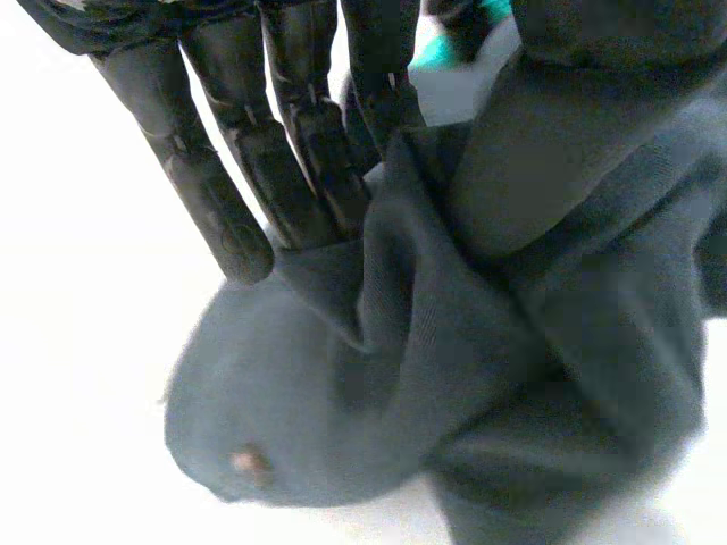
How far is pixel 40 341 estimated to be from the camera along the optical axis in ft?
1.862

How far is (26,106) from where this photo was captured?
0.603m

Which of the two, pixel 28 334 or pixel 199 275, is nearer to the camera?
pixel 28 334

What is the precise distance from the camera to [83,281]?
606 mm

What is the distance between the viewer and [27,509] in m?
0.533

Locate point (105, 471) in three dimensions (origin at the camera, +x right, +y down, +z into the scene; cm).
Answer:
(-30.4, 22.9, 51.8)

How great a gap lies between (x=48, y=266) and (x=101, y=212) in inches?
3.96

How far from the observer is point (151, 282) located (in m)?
0.655

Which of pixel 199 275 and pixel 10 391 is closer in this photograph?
pixel 10 391

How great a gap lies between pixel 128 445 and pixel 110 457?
6.3cm

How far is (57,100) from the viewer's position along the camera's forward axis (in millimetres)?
624

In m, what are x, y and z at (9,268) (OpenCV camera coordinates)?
(-0.452, -0.010, 0.562)

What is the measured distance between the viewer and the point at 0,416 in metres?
0.534

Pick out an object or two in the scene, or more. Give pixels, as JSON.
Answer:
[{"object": "garment", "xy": [453, 375]}]

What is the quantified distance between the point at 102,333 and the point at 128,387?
0.274 ft

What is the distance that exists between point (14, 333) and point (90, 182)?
0.739 ft

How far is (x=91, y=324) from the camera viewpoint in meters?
0.603
